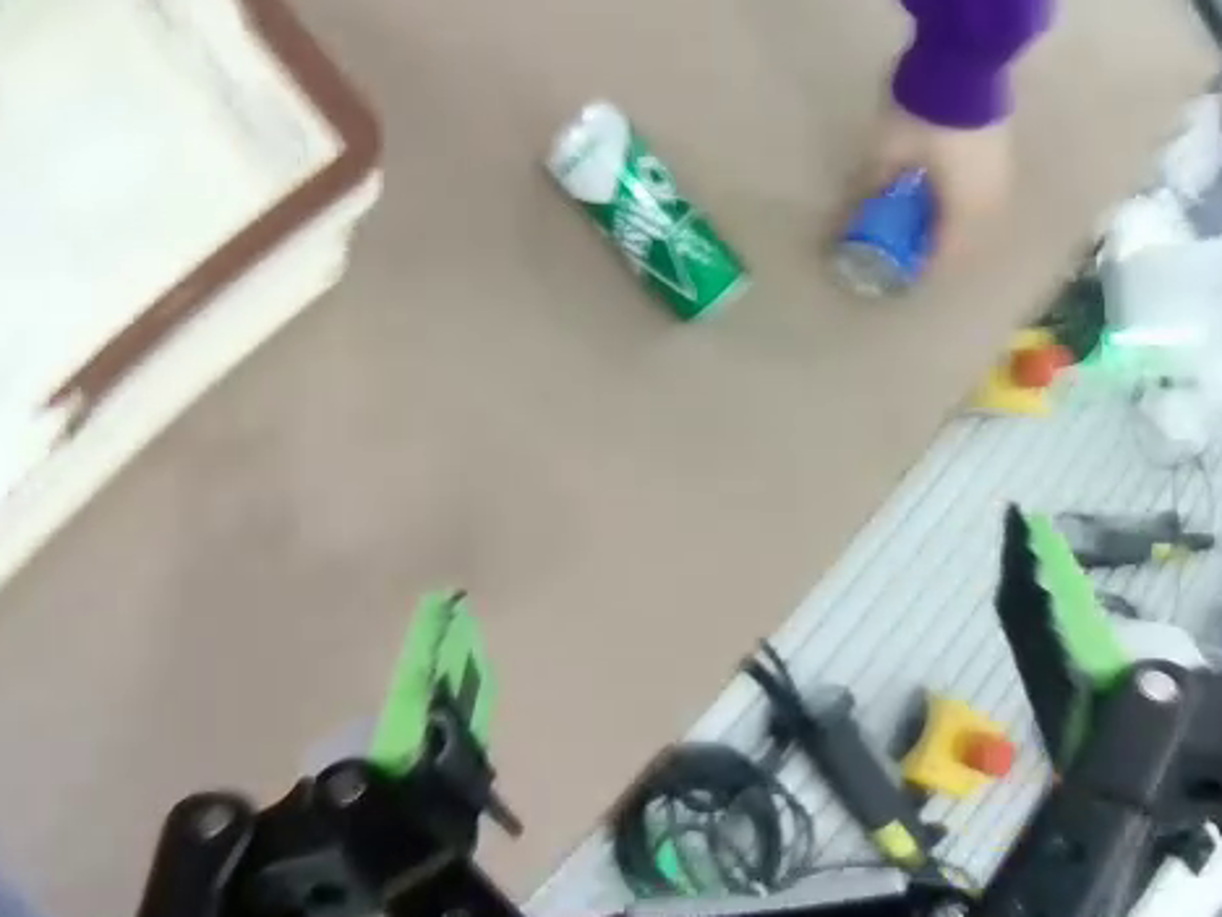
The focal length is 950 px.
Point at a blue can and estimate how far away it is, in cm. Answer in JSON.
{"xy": [881, 252], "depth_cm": 58.2}
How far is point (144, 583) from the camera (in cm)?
43.4
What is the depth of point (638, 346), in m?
0.56
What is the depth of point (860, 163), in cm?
64.3
